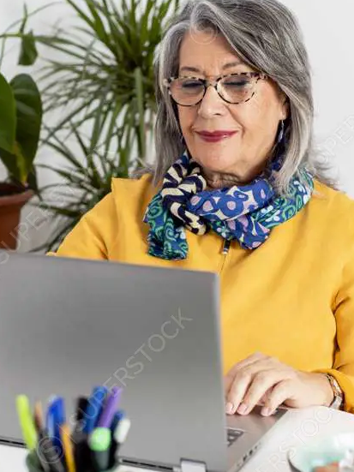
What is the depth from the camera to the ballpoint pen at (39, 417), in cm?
97.9
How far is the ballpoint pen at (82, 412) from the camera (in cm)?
99.9
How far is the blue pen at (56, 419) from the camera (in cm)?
95.8
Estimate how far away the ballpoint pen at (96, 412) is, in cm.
97.6
